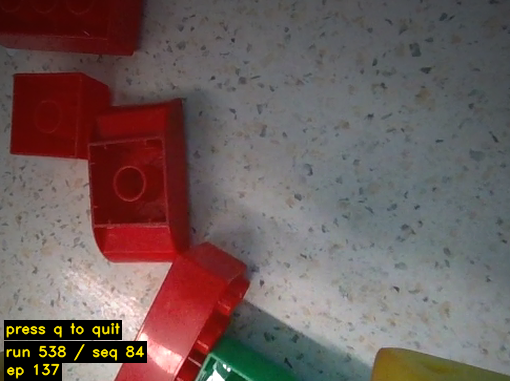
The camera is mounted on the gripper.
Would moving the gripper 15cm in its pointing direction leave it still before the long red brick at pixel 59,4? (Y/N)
N
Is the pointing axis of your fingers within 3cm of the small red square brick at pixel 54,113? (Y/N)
N
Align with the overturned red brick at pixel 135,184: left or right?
Left
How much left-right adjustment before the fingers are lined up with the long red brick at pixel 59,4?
Left 5.3cm
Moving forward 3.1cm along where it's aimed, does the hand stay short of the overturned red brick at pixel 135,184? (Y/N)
Y
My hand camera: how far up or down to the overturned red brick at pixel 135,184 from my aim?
Up 1.6cm
